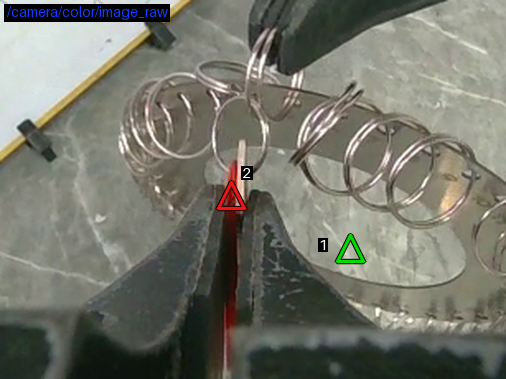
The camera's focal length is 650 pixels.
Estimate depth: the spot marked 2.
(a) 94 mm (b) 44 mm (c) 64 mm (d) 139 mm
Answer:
d
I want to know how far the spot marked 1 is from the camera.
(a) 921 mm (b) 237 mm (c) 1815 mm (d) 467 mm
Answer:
d
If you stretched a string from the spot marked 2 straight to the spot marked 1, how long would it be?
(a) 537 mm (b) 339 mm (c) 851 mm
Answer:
b
